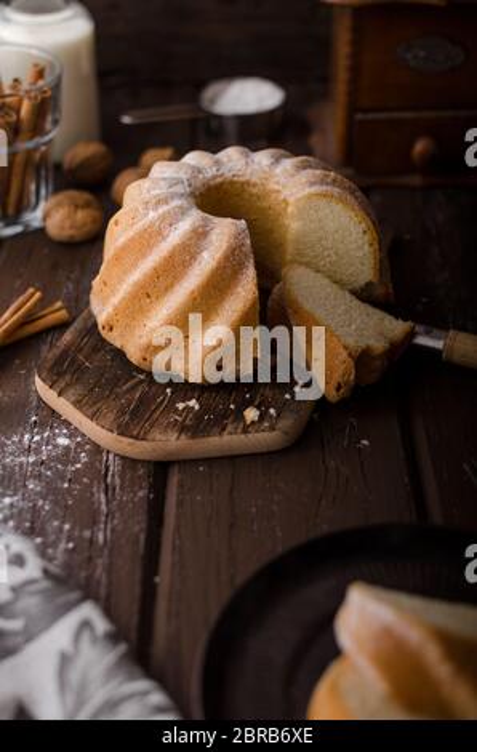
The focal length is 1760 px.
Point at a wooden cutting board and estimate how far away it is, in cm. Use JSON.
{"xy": [160, 407], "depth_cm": 122.7}
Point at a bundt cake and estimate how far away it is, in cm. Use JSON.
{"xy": [226, 240], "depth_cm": 122.5}
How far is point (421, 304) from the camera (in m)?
1.355
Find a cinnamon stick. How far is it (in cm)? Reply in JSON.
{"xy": [21, 156], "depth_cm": 141.9}
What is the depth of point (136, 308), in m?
1.251
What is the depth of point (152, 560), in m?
1.128
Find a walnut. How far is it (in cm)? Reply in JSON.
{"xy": [72, 216], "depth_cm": 142.8}
